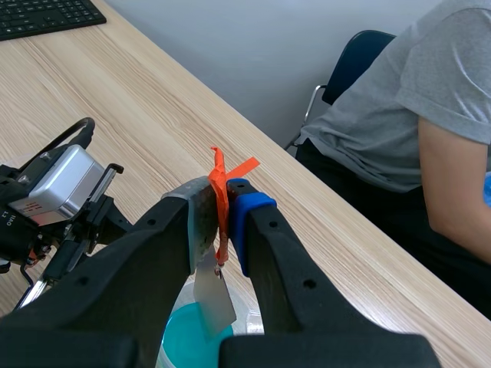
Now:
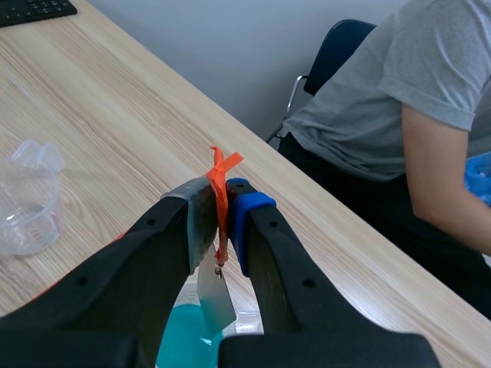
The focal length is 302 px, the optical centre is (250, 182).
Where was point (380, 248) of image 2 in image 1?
[394, 259]
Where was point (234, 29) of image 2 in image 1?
[254, 39]
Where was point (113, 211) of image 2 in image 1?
[131, 209]
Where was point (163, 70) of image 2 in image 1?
[185, 77]
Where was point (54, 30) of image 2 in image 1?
[85, 37]
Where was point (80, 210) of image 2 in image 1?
hidden
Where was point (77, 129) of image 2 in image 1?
[101, 131]
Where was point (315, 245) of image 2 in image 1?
[328, 252]
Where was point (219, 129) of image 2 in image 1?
[236, 134]
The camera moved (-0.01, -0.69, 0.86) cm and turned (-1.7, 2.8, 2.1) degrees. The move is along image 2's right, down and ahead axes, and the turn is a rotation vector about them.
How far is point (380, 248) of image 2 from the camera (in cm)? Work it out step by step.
In image 1: (394, 259)
Lens distortion: small
With the camera's turn undone = (394, 259) rotated by (1.7, -2.8, -2.1) degrees = (378, 243)
Disparity in y = 243 - 248 = -5 px, too small to triangulate
Depth: about 49.5 cm
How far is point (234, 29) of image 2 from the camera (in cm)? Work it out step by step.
In image 1: (254, 39)
Lens distortion: small
With the camera's turn undone = (254, 39) rotated by (1.7, -2.8, -2.1) degrees = (234, 28)
Disparity in y = 28 - 29 = -1 px, too small to triangulate
Depth: about 85.3 cm
